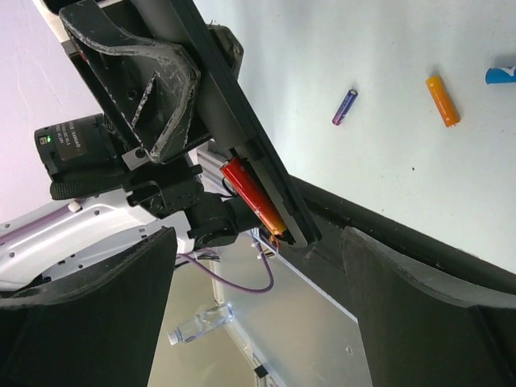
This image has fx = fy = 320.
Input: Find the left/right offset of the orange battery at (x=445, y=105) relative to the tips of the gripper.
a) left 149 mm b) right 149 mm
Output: b) right 149 mm
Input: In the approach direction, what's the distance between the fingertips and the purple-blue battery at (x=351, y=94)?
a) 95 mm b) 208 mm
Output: b) 208 mm
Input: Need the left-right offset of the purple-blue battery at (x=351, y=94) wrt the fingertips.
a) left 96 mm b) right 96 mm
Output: b) right 96 mm
